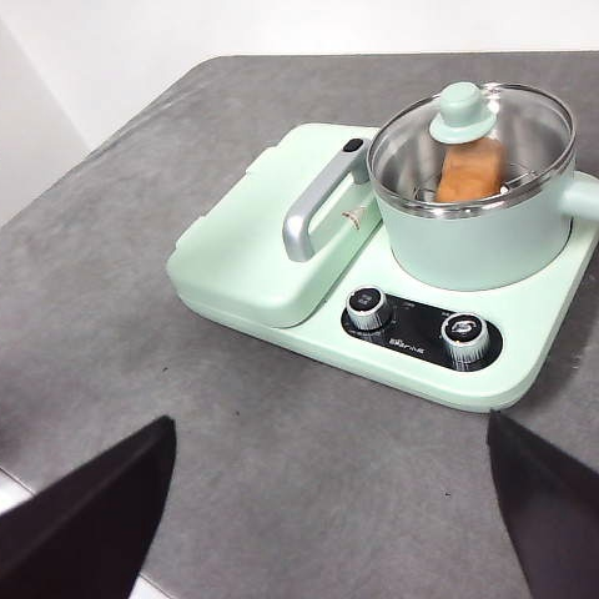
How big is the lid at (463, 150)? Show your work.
Real size ≈ 15.6 cm
Edge pixels: (370, 150), (573, 150)
Size in the image = 573 − 370 = 203 px
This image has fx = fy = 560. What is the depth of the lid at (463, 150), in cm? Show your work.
Distance from the camera = focal length × real size / size in the image = 560 × 15.6 / 203 = 43.0 cm
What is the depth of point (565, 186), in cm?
40.5
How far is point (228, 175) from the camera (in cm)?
78.4
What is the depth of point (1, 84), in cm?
134.4
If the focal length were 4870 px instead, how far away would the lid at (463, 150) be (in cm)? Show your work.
Distance from the camera = focal length × real size / size in the image = 4870 × 15.6 / 203 = 374.2 cm
